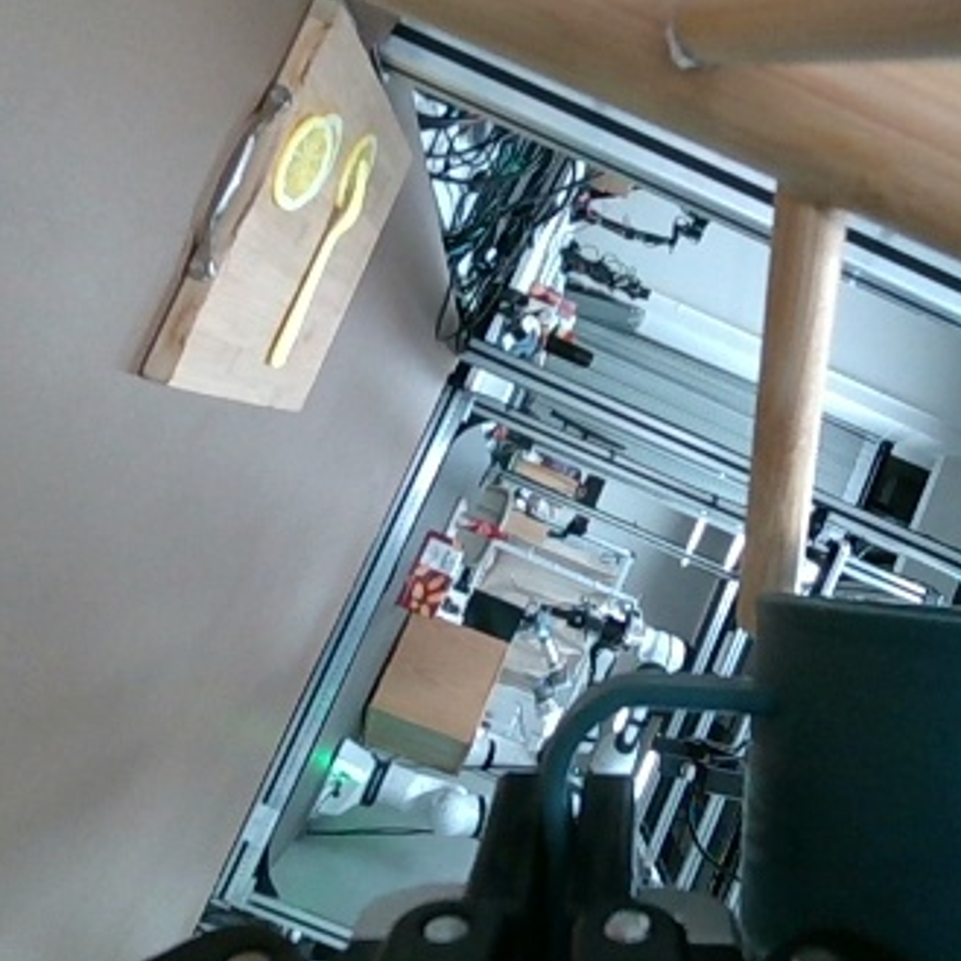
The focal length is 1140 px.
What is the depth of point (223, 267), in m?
0.631
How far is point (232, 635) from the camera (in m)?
1.156
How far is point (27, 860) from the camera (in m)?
0.795
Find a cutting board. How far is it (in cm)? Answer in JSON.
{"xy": [220, 319], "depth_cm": 66.2}
